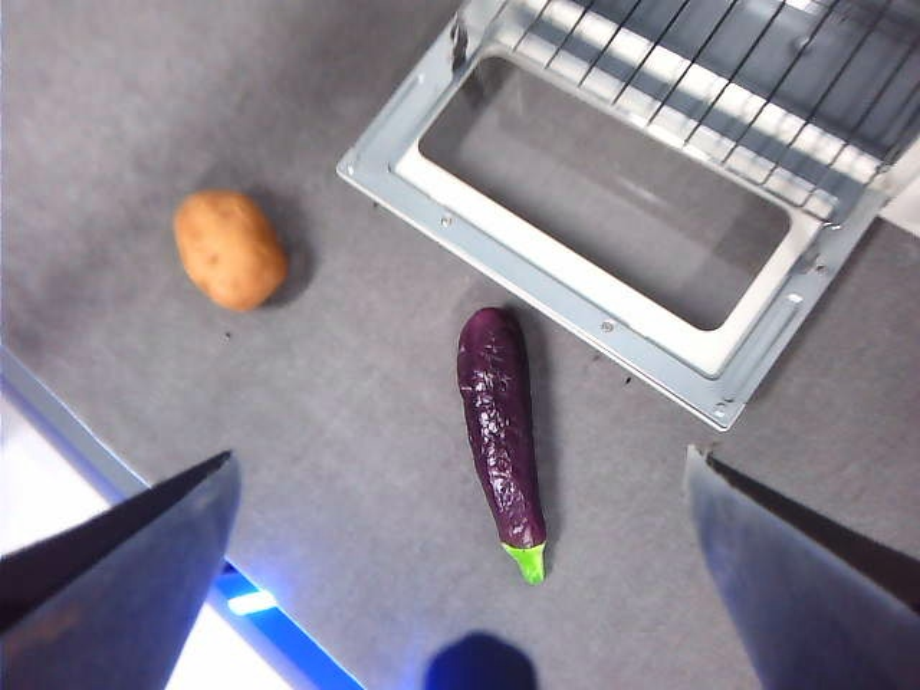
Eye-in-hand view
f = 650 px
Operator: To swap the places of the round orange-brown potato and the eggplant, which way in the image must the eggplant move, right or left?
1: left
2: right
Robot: 1
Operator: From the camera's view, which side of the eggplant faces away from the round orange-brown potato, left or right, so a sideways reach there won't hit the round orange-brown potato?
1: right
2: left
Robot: 1
